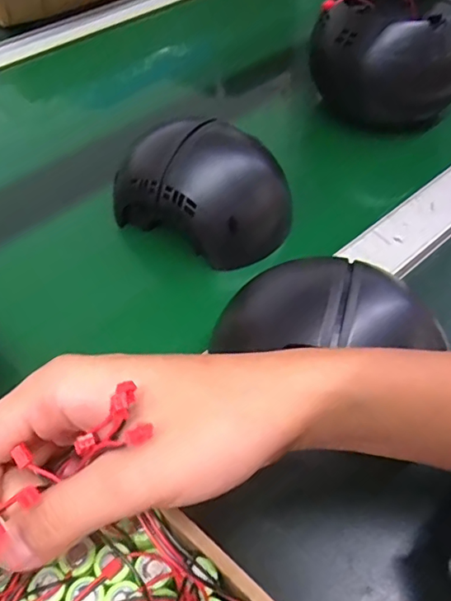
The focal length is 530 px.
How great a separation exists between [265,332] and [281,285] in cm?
2.7

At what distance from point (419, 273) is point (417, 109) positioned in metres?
0.166

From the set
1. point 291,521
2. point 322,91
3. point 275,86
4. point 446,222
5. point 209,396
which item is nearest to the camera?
point 209,396

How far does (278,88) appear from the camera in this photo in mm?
502

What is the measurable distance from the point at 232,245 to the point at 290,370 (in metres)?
0.182

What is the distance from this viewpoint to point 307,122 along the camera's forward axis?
487 millimetres

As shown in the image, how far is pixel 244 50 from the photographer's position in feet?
2.582

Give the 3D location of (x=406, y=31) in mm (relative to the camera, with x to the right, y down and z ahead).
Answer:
(133, -198, 385)

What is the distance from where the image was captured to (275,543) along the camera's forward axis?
0.256 meters

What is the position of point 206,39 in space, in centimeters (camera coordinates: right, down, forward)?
(-2.7, -37.0, 74.6)

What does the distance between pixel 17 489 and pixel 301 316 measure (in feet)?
0.491

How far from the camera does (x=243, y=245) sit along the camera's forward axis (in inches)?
13.80

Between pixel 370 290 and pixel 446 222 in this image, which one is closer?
pixel 370 290

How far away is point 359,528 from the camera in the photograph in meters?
0.252

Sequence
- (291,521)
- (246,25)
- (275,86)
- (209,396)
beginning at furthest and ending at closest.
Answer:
(246,25), (275,86), (291,521), (209,396)

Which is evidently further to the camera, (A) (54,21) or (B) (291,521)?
(A) (54,21)

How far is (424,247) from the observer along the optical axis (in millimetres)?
370

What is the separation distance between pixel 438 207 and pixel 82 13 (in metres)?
0.487

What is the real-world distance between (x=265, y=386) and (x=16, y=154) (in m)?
0.600

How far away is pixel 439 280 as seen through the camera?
13.75 inches

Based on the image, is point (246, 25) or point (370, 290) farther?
point (246, 25)

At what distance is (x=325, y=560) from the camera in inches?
9.80

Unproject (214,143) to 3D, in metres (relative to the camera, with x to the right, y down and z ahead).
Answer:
(-0.007, -0.104, 0.350)
